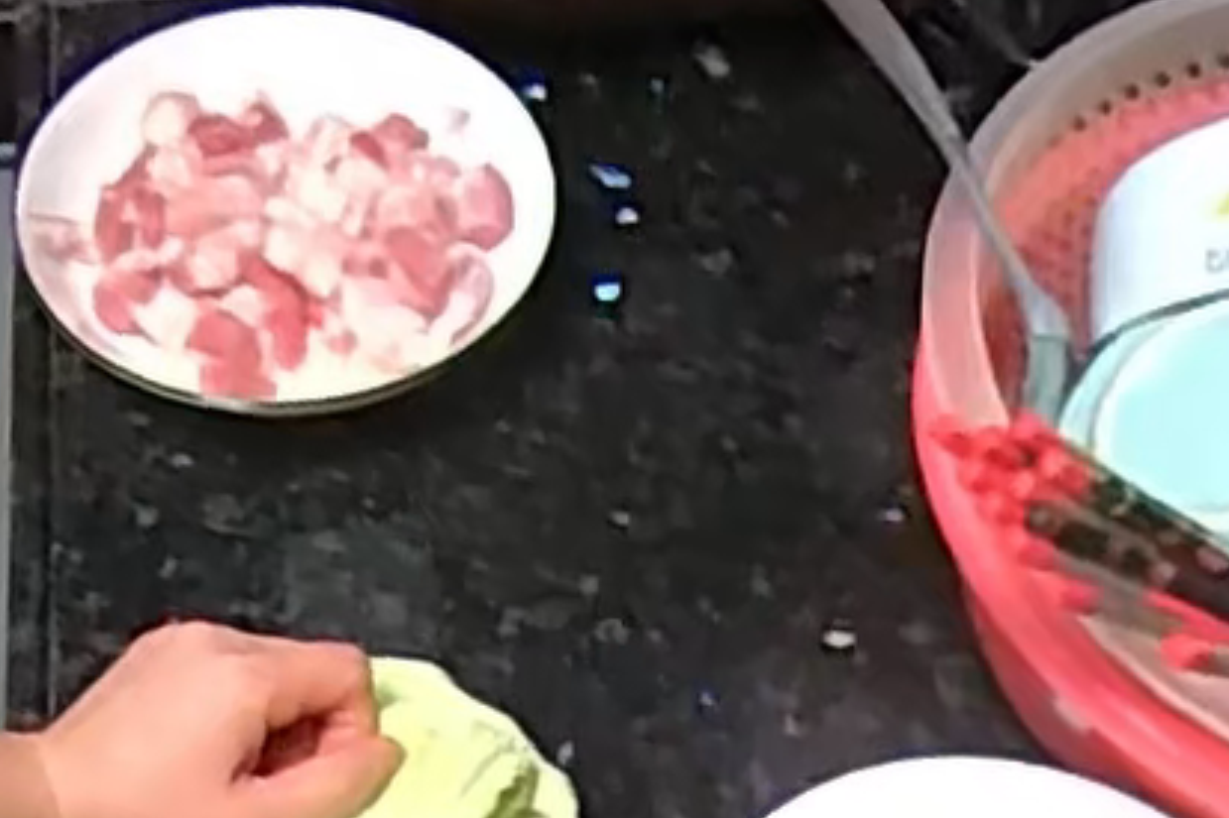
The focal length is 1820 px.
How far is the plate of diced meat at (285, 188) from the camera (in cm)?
67.9
